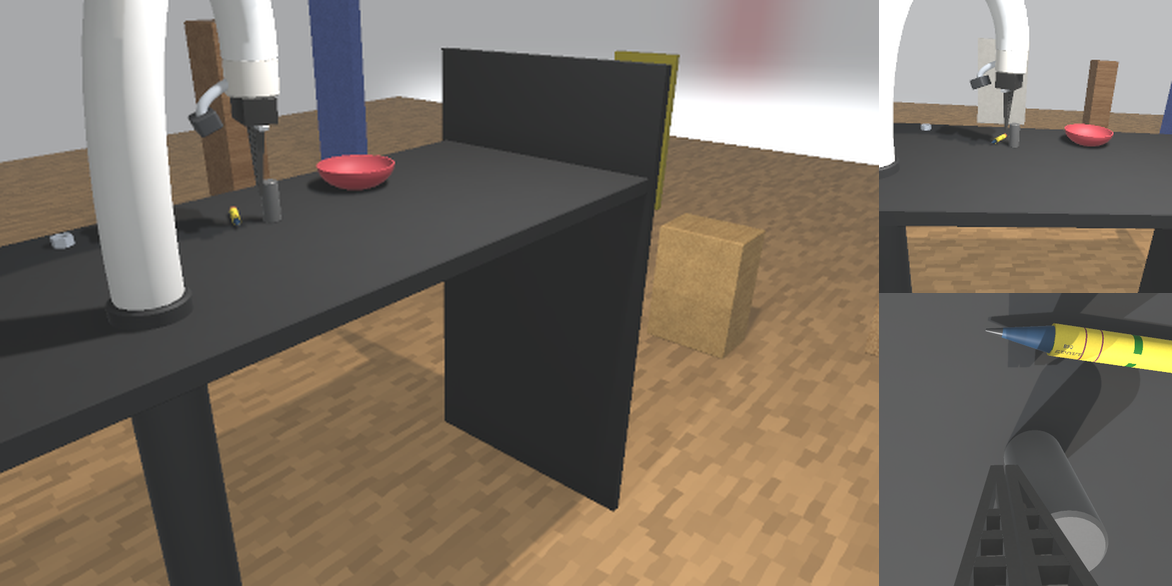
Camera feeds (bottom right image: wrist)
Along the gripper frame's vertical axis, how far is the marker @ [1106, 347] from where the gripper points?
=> 3.2cm up
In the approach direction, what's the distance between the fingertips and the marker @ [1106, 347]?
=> Approx. 3.7cm
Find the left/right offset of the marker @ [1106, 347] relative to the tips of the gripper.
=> 4.1cm right
